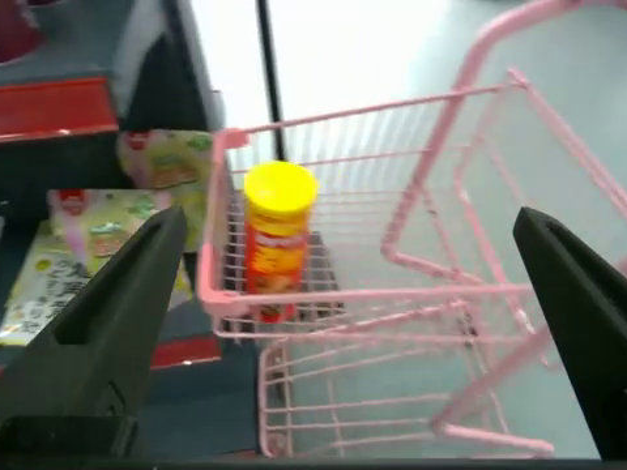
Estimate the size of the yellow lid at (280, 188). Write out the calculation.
Actual size ≈ 7.1 cm
Edges: (244, 179), (315, 197)
Size in pixels = √((315 − 244)² + (197 − 179)²) = 73 px
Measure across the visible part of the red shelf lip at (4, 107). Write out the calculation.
Actual size ≈ 4.3 cm
Edges: (3, 87), (8, 141)
Size in pixels = √((8 − 3)² + (141 − 87)²) = 54 px
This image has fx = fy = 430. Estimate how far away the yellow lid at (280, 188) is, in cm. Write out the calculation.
Distance from the camera = focal length × actual size ÷ size in pixels = 430 × 7.1 ÷ 73 = 41.8 cm
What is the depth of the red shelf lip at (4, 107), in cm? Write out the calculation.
Distance from the camera = focal length × actual size ÷ size in pixels = 430 × 4.3 ÷ 54 = 34.2 cm
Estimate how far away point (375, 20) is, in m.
2.592
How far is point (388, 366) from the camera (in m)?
1.135
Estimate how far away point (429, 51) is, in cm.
236.9
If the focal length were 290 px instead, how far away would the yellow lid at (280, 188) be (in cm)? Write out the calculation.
Distance from the camera = focal length × actual size ÷ size in pixels = 290 × 7.1 ÷ 73 = 28.2 cm
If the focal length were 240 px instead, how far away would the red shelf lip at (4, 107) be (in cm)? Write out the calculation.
Distance from the camera = focal length × actual size ÷ size in pixels = 240 × 4.3 ÷ 54 = 19.1 cm
